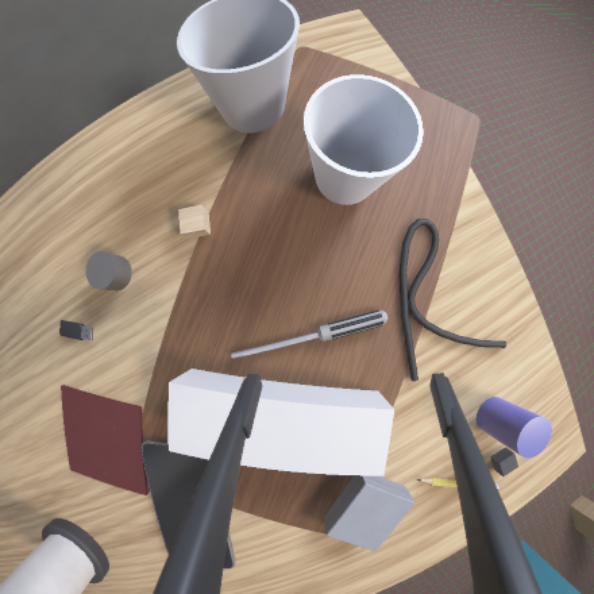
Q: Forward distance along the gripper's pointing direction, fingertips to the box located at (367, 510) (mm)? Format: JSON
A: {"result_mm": 14}
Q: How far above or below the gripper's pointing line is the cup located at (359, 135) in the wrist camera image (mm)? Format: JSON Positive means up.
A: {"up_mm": 85}
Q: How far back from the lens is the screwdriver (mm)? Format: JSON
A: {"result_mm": 258}
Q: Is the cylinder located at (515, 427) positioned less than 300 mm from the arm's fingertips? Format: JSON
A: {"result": true}
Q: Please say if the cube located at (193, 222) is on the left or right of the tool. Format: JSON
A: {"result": "left"}
